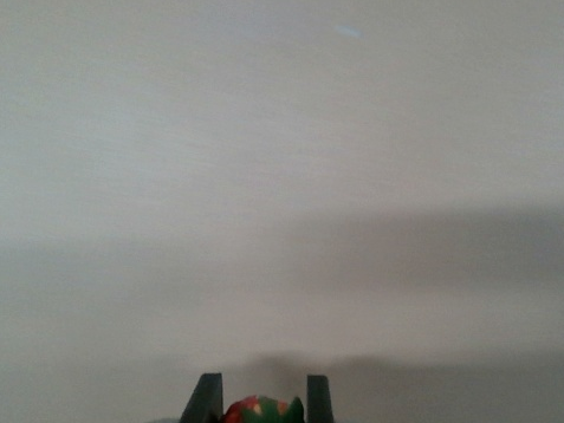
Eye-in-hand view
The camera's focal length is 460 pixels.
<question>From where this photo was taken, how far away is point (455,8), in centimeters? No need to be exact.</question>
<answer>16 centimeters</answer>
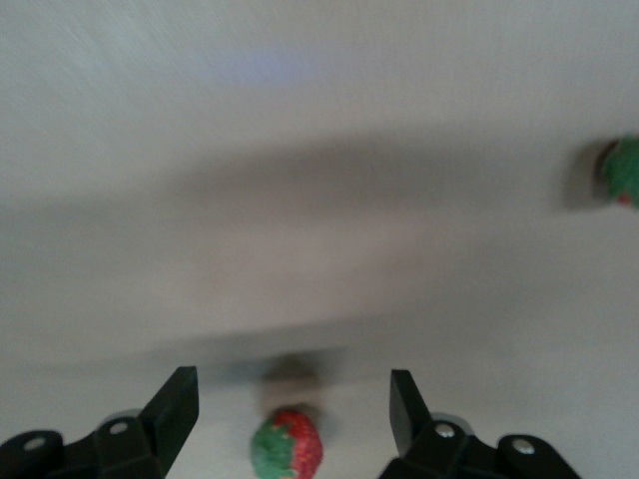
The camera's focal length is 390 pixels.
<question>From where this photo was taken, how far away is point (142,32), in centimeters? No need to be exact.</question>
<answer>13 centimeters</answer>
